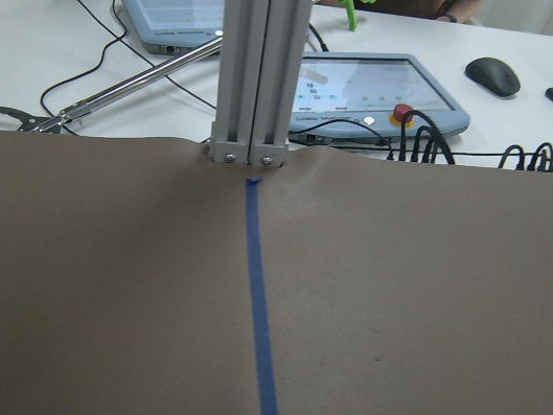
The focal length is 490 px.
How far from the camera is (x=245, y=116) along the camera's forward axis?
0.396 metres

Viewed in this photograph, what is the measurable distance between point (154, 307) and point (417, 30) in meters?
0.903

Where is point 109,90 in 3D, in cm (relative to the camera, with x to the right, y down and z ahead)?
(-21.2, -14.8, 61.4)

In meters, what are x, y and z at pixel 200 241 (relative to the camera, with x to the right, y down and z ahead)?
(-0.056, 0.026, 0.360)

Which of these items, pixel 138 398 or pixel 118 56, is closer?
pixel 138 398

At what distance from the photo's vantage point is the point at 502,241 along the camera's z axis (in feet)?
1.355

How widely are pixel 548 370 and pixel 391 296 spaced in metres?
0.113

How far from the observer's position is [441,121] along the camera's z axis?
69.0 cm

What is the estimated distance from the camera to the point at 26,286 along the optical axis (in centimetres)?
31.1

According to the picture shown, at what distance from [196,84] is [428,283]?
0.491 metres

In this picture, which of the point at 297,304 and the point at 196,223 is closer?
the point at 297,304

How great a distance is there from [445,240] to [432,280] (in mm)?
49

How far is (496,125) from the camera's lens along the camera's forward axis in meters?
0.767

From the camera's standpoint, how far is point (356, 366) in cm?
30.7

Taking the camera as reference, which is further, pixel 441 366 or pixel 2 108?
pixel 2 108

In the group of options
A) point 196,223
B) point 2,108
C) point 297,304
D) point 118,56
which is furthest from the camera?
point 118,56

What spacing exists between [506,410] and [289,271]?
6.46 inches

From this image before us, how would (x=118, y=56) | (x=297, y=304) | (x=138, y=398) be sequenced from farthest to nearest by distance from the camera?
(x=118, y=56) → (x=297, y=304) → (x=138, y=398)

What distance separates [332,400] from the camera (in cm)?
28.8

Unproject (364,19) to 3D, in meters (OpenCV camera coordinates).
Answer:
(0.183, -0.393, 1.009)

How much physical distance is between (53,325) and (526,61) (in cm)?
101.2

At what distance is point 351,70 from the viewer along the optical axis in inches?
30.06

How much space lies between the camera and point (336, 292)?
34.6cm
